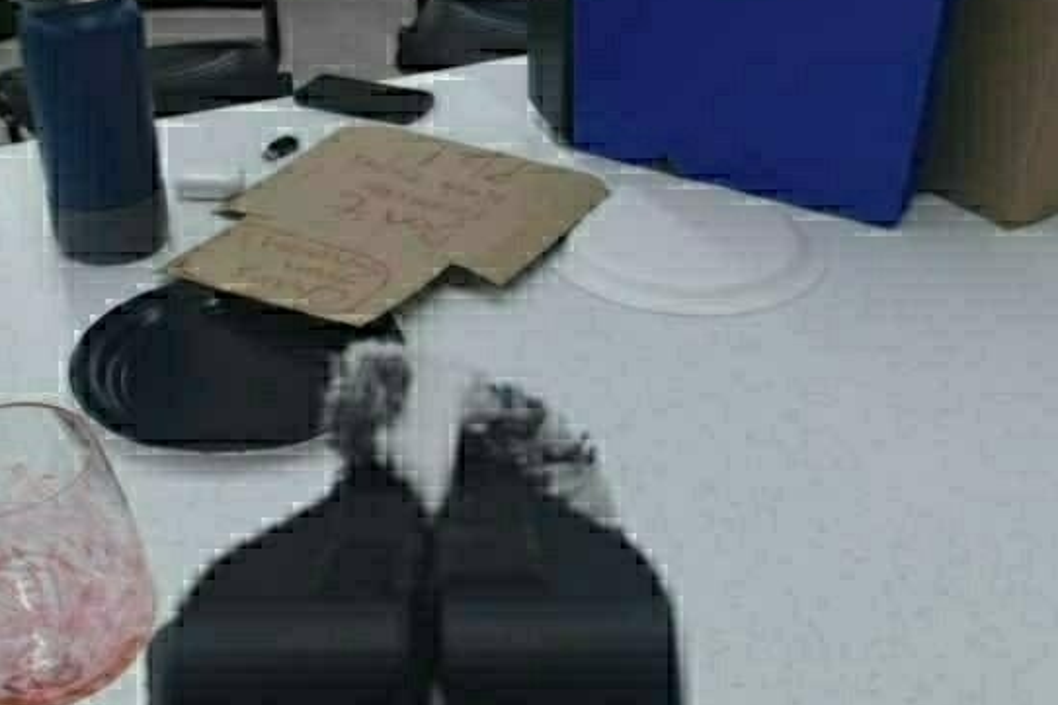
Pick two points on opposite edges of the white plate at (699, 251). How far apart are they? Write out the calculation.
Actual span: about 18.5 cm
Edges: (575, 234), (818, 269)
Span in the image = sqrt((818 - 575)^2 + (269 - 234)^2) = 246 px
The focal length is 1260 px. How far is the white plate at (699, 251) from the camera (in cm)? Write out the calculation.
Distance from the camera = focal length * actual span / span in the image = 1260 * 18.5 / 246 = 94.8 cm
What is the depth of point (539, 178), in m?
1.024
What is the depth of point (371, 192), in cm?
100.5
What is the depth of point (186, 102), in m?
1.974
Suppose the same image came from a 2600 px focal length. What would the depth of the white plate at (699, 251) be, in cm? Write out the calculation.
Distance from the camera = focal length * actual span / span in the image = 2600 * 18.5 / 246 = 195.5 cm
